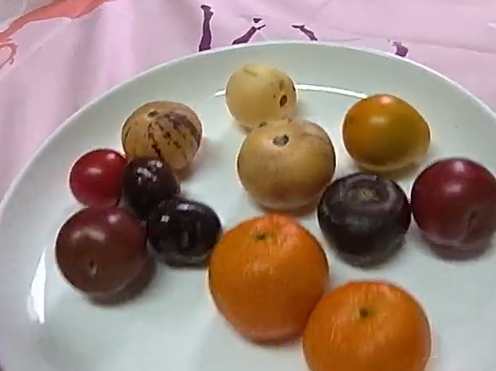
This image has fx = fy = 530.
### How far does the glossy dark plum near (182, 228) lie from the point of view of this shot? Tell me briefly.
Around 22.1 cm.

### Planning a pinch grasp on the large orange near (267, 270): how wide is it? Tell me briefly.
Around 4.5 cm, I'd say.

### What's the depth of the large orange near (267, 270) in this frame? Tell me briefly.
Roughly 18.7 cm.

